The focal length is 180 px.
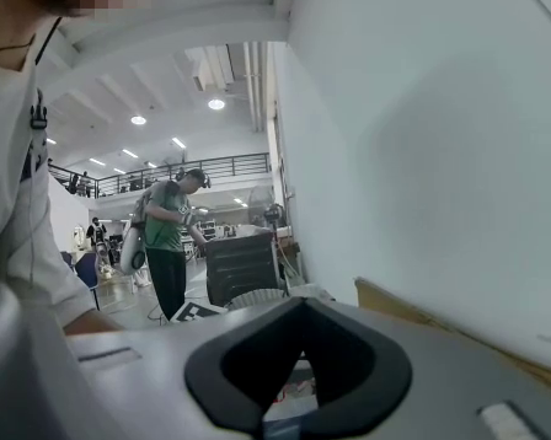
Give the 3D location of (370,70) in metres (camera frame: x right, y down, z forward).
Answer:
(0.230, -0.382, 0.348)

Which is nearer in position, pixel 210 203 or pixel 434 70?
pixel 434 70

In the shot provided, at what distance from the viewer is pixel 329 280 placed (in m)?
0.975

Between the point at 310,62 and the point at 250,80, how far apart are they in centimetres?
421.3

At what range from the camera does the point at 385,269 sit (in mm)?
420

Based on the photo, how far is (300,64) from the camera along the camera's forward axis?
97.0cm

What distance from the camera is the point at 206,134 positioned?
18.240ft

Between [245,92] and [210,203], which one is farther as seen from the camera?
[210,203]

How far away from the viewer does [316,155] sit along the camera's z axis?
36.99 inches

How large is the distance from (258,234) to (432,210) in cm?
113.1

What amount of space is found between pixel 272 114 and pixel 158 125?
370.3 centimetres

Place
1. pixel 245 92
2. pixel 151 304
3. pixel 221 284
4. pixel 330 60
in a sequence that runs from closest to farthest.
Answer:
1. pixel 330 60
2. pixel 221 284
3. pixel 151 304
4. pixel 245 92

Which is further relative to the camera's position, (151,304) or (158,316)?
(151,304)

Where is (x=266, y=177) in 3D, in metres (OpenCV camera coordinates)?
(-0.319, -1.391, 6.028)

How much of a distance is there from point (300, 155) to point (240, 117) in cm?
493.1

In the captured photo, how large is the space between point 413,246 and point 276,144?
5.289m

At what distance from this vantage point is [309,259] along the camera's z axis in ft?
4.899

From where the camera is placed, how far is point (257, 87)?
13.750ft

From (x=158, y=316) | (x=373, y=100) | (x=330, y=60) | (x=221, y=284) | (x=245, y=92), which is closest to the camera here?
(x=373, y=100)

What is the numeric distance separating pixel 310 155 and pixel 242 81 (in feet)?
15.954

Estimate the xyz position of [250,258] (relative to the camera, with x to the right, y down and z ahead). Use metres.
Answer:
(-0.177, 0.268, 1.287)

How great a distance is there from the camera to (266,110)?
467.9 cm

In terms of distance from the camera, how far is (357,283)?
54.7cm
